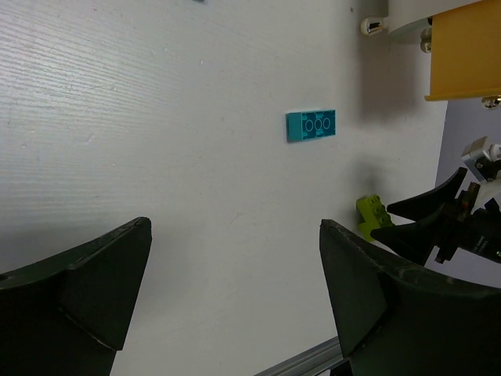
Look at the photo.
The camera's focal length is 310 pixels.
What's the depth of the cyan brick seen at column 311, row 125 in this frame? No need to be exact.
about 35 cm
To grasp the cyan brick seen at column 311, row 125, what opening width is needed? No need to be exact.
about 3 cm
